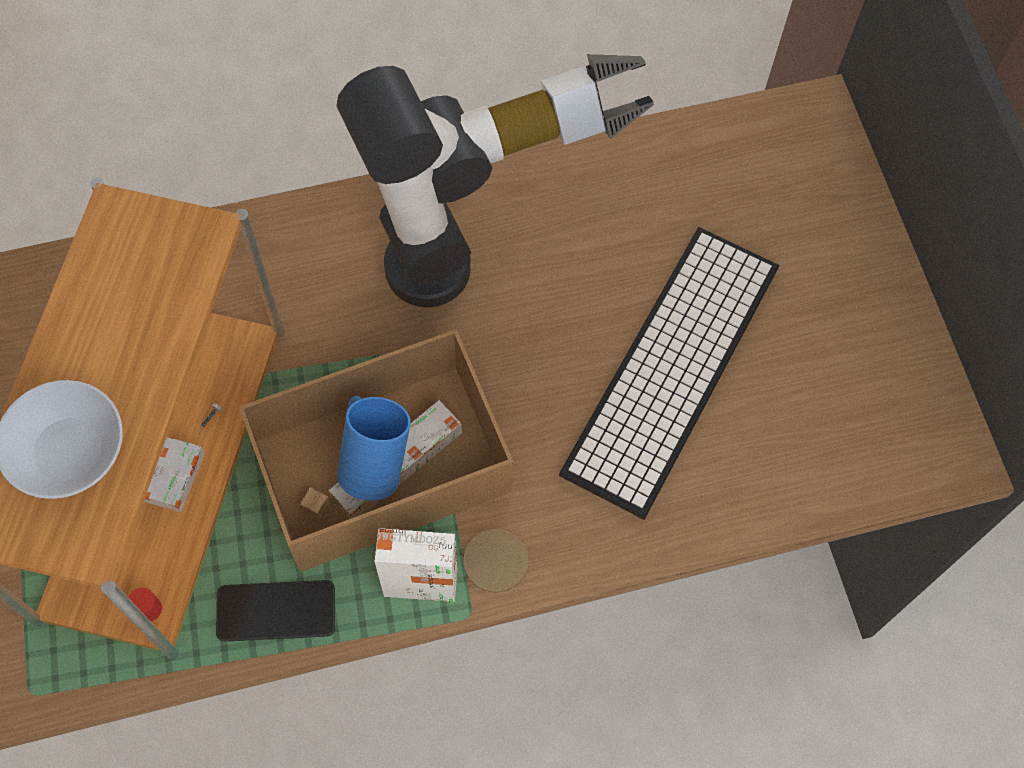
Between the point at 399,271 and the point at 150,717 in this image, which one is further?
the point at 150,717

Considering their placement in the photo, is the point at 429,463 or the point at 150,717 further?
the point at 150,717

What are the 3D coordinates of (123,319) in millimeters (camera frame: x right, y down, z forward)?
(-448, -74, 1628)

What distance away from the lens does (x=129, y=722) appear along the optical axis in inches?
103.18

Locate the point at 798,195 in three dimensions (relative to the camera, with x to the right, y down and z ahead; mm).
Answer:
(424, -279, 2092)

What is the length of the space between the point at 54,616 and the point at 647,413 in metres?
0.824

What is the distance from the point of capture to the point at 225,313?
2.002m

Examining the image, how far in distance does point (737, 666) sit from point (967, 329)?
975 mm

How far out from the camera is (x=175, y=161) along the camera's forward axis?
3093mm

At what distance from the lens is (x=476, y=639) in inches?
105.97

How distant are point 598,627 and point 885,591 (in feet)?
1.781

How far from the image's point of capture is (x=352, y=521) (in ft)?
5.768

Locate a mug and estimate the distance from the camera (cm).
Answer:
(372, 458), 176.4 cm

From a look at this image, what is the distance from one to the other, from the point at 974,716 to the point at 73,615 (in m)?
1.689

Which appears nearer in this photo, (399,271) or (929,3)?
(929,3)

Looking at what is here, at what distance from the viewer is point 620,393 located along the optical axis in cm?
194.5

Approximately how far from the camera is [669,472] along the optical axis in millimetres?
1906

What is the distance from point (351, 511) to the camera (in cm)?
184.5

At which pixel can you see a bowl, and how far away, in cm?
(59, 439), 156.5 cm
